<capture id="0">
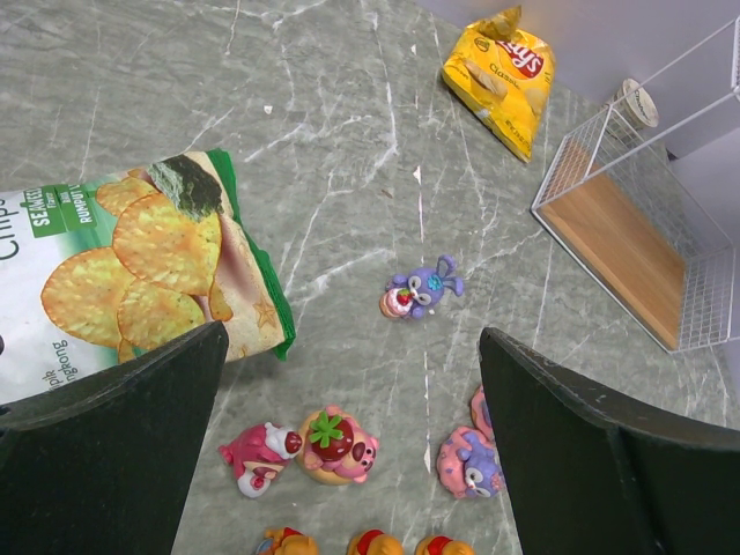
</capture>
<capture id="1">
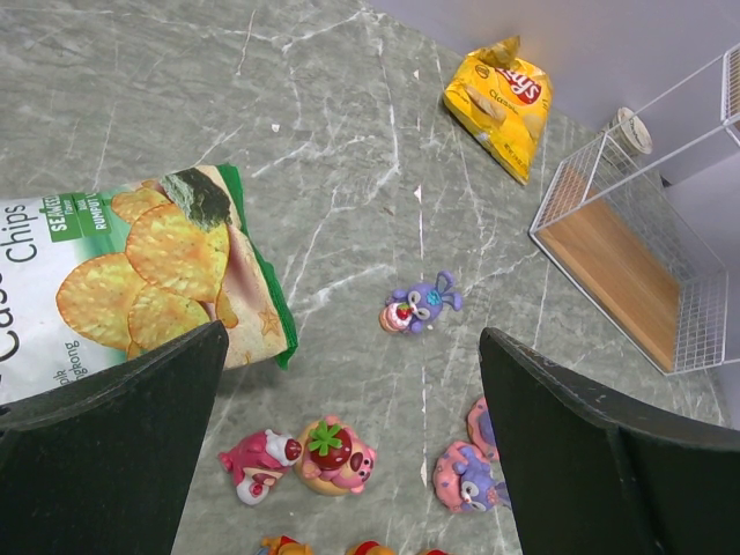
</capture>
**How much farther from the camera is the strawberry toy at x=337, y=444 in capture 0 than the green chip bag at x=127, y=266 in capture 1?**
5.8 cm

